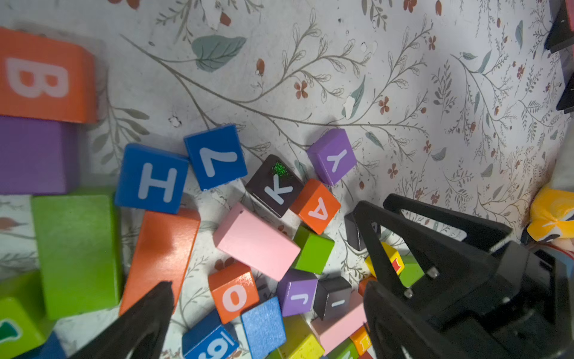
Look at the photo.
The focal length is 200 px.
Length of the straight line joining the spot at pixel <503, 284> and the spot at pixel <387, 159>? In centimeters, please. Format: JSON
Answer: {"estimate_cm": 12.1}
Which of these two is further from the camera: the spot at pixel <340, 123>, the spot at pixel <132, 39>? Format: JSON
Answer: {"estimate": "spot at pixel <340, 123>"}
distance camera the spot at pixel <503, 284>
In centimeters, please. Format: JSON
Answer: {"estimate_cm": 9.1}
